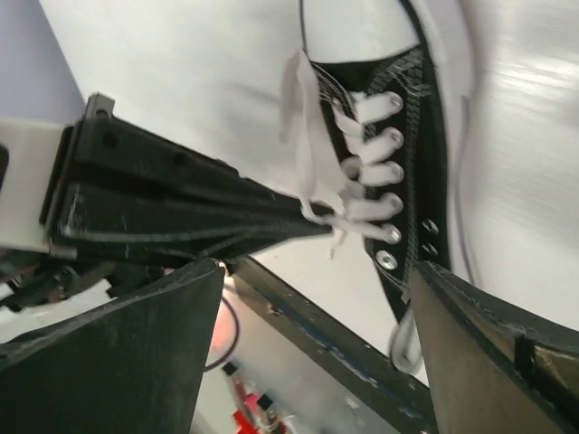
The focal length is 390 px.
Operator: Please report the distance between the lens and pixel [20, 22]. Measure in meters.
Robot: 0.588 meters.
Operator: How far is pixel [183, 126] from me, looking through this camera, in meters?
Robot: 0.443 meters.
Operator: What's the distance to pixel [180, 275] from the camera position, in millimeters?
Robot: 121 millimeters.
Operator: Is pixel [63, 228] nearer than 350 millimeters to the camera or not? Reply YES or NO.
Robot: YES.
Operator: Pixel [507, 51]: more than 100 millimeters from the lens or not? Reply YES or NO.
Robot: YES.
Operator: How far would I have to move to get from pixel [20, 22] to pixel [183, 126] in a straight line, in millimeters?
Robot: 355 millimeters.
